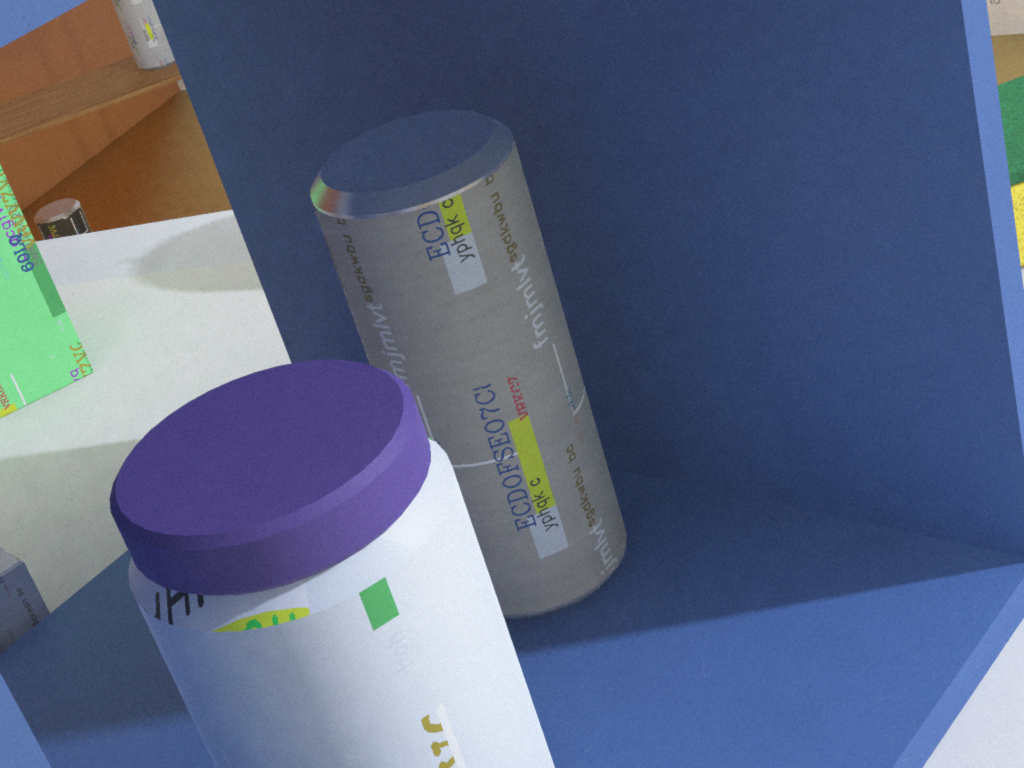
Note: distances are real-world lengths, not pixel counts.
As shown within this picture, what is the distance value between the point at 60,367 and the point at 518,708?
379 mm

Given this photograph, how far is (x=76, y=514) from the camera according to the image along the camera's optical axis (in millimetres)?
615

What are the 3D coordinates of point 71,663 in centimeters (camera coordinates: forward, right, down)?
(51.8, -13.2, 8.4)

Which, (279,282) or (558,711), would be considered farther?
(279,282)

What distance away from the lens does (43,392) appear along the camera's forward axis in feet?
2.300

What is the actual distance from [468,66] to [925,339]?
5.67 inches

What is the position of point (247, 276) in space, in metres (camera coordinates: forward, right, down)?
(0.751, -0.115, -0.047)

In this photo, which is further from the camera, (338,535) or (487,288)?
(487,288)

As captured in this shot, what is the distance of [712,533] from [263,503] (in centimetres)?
18.9

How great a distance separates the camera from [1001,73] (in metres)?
2.887

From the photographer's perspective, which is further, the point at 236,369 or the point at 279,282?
the point at 236,369

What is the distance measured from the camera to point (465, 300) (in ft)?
1.388

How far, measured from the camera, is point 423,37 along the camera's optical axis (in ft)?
1.559

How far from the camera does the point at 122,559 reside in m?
0.560

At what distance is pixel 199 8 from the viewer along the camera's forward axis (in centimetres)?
52.9

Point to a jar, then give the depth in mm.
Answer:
(321, 579), 334 mm

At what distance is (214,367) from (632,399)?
23.6 centimetres

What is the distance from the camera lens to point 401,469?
340 mm
